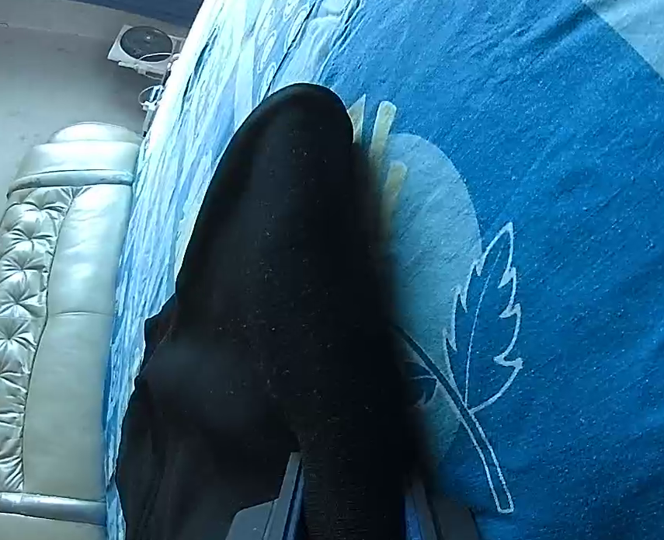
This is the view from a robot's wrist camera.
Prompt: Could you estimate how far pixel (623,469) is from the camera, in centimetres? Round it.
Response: approximately 6 cm

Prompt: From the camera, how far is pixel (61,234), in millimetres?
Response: approximately 1578 mm

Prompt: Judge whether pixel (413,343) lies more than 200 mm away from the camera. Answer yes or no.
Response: no

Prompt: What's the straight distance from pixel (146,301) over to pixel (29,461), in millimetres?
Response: approximately 820 mm

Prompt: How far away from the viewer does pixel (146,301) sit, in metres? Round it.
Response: approximately 0.74 m

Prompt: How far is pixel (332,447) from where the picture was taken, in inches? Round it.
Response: approximately 4 in

